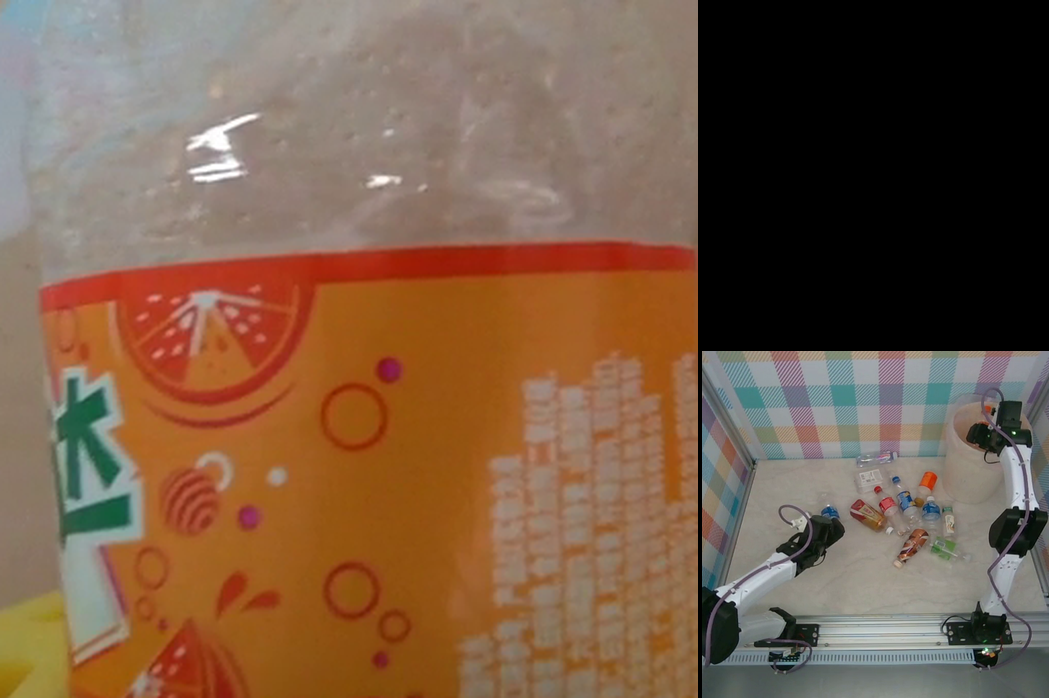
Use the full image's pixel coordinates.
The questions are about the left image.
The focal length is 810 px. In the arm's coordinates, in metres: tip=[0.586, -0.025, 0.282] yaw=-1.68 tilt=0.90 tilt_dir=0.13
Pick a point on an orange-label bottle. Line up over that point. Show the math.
Orange-label bottle: pixel (381, 490)
Going straight down, the gripper lands at: (422, 609)
Offset right in the picture: about 0.008 m, after correcting for the viewing angle (in raw pixels, the point is left of the landing spot)
Offset up in the picture: about 0.006 m
Picture right, in the arm's axes = (cos(yaw), sin(yaw)) = (cos(-1.68), sin(-1.68)) = (-0.109, -0.994)
Picture up, in the arm's axes = (-sin(yaw), cos(yaw)) = (0.994, -0.109)
Move = offset right * picture right + offset up * picture up = 0.008 * (-0.109, -0.994) + 0.006 * (0.994, -0.109) = (0.005, -0.009) m
Target = tip + move = (0.586, -0.025) + (0.005, -0.009) = (0.591, -0.034) m
Distance to move = sqrt(0.005^2 + (-0.009)^2) = 0.010 m
Already lined up (within 0.02 m)? 0.010 < 0.02, so yes
